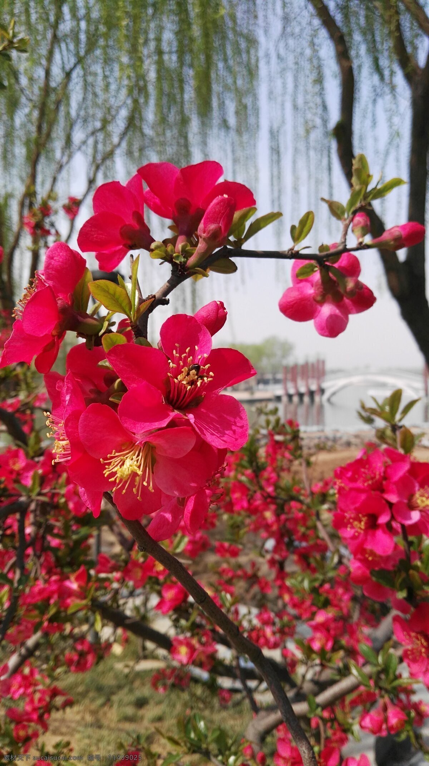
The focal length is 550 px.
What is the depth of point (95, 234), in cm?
18.6
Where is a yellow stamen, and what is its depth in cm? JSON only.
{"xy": [131, 467], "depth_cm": 14.0}
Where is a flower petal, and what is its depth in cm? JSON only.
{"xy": [139, 365], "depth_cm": 14.0}
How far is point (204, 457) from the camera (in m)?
0.148
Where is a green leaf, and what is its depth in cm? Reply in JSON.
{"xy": [134, 283], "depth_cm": 15.0}
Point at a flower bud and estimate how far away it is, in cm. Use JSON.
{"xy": [213, 228], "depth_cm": 16.5}
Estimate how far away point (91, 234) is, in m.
0.184
